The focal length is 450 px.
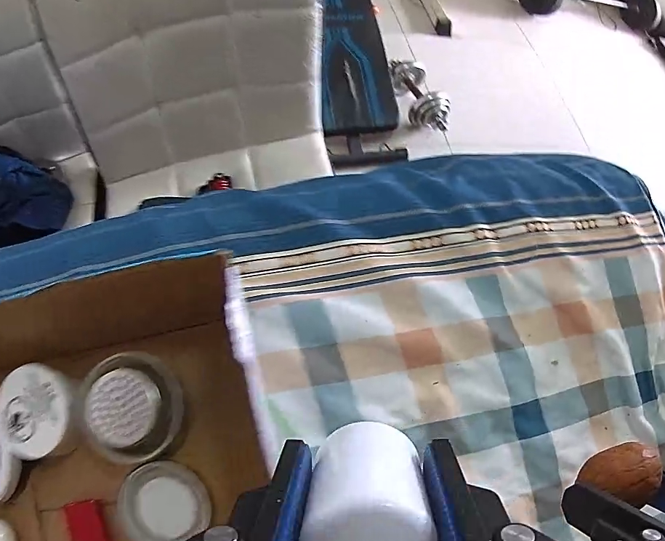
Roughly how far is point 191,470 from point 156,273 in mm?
147

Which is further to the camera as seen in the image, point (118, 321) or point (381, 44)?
point (381, 44)

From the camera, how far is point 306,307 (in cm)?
33.6

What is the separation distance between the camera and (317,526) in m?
0.083

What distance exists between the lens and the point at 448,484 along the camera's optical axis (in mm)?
87

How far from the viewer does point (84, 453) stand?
281 mm

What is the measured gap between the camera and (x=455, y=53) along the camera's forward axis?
5.110 feet

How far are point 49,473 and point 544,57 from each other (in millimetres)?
2091

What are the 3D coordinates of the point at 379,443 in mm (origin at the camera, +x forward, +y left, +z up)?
(106, -12, -44)

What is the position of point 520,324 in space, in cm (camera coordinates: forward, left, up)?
(34.3, -15.4, -4.2)

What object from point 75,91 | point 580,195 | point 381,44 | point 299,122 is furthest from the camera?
point 381,44

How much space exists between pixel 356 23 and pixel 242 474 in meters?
1.419

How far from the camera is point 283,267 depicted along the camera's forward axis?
0.346m

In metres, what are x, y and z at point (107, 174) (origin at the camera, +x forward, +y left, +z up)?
(0.709, 0.397, 0.180)

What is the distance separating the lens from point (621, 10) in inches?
76.26

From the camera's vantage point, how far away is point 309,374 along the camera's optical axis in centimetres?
32.0

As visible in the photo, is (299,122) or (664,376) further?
(299,122)

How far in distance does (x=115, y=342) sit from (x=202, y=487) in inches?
5.10

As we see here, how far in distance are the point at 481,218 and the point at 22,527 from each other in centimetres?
46.2

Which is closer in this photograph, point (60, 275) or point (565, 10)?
point (60, 275)

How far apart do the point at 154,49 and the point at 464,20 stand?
1583 millimetres

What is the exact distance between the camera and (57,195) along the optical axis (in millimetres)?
677

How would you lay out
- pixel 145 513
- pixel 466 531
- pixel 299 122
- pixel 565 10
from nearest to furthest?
pixel 466 531 < pixel 145 513 < pixel 299 122 < pixel 565 10
